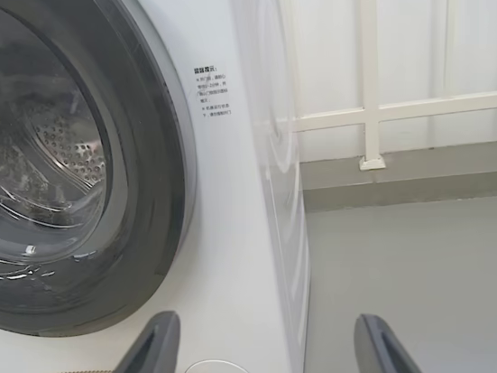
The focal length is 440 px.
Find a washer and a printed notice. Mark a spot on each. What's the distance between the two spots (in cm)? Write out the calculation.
Washer: at (19, 80), depth ≈ 48.5 cm
Printed notice: at (211, 80), depth ≈ 41.7 cm
Difference across the image ≈ 22.1 cm
Depth difference = 48.5 - 41.7 = 6.8 cm
Total distance = √(difference across the image² + depth difference²) = √(22.1² + 6.8²) = 23.1 cm
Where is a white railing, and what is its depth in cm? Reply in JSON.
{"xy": [372, 115], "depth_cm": 115.4}
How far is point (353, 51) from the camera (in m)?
1.129
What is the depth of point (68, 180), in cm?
54.7
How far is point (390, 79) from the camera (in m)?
1.179
